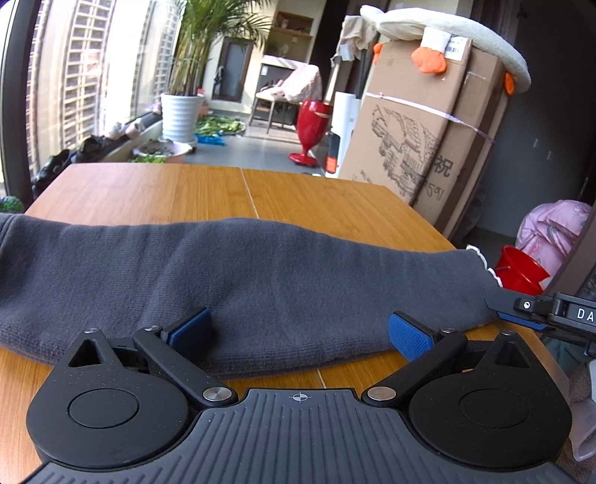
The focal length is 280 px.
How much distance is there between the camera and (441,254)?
0.24 meters

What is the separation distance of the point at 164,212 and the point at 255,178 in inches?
6.04

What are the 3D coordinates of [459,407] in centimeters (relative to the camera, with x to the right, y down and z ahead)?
(3.8, 3.9, 5.0)

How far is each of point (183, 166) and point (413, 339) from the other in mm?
356

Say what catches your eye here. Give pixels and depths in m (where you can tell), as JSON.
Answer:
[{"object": "red bucket", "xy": [522, 272]}, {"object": "wooden table", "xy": [186, 190], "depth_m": 0.299}, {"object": "dark grey knitted garment", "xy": [261, 283], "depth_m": 0.177}, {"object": "tall cardboard box", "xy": [428, 142], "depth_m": 0.540}]

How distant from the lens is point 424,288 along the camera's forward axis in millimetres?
207

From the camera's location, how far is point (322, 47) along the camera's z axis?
317.0 centimetres

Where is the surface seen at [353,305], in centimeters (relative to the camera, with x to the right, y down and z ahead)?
(3.6, 4.0, 18.1)

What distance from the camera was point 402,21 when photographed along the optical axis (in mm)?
478

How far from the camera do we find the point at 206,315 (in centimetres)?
13.1

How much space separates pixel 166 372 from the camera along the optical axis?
0.226 ft

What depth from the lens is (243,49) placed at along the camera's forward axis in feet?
9.87

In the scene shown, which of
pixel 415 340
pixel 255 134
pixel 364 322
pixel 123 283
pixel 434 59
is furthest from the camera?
pixel 255 134

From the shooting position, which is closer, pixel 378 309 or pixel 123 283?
pixel 123 283

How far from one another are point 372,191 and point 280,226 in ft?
0.94

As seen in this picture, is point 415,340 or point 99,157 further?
point 99,157

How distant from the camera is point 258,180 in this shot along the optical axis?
37.1 centimetres

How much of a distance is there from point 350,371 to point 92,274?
172 millimetres
